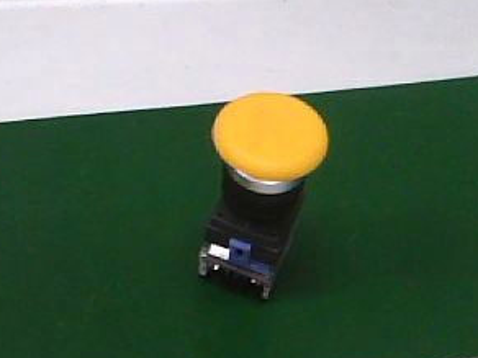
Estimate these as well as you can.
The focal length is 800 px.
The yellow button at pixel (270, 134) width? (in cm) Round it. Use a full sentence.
The breadth of the yellow button at pixel (270, 134) is about 4 centimeters.
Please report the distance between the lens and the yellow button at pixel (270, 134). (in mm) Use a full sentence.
The z-distance from the camera to the yellow button at pixel (270, 134) is 256 millimeters.
